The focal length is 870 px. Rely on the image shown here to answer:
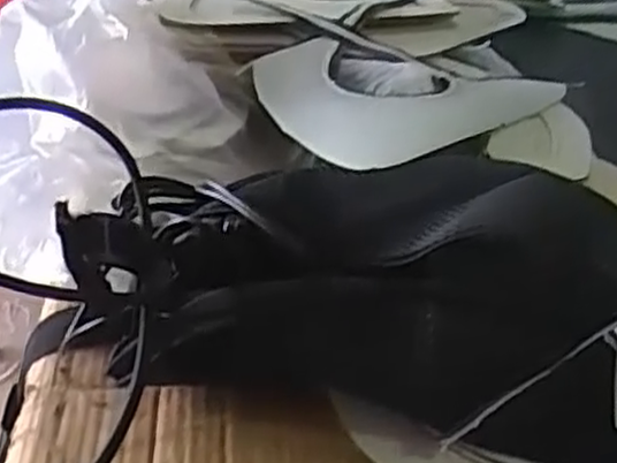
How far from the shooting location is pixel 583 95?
30.77 inches

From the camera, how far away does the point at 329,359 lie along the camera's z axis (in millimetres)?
356

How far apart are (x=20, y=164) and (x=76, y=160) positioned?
3.5cm

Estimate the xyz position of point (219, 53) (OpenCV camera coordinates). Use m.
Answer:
(-0.060, -0.120, 0.595)

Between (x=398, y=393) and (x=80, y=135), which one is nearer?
(x=398, y=393)

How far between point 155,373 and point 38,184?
199 mm

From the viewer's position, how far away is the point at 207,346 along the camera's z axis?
363mm

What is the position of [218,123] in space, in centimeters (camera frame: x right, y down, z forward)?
(-6.0, -7.1, 58.2)

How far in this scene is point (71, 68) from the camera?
22.67 inches

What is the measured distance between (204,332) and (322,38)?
0.288 meters

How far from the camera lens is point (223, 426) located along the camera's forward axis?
391mm

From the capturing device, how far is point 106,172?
21.73 inches

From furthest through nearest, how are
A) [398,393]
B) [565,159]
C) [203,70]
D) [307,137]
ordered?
[203,70], [307,137], [565,159], [398,393]

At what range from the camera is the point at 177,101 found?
1.906 feet

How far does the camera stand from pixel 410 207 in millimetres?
424

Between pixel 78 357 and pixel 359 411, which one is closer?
pixel 359 411

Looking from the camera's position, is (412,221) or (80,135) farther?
(80,135)

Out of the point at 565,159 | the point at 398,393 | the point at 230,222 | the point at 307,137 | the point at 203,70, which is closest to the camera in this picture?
the point at 398,393

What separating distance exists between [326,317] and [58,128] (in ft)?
0.897

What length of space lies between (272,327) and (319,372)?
0.027 metres

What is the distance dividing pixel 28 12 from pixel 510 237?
39.0 cm

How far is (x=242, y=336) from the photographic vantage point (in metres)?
0.358

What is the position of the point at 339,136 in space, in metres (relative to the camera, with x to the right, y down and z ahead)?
(0.018, -0.057, 0.524)
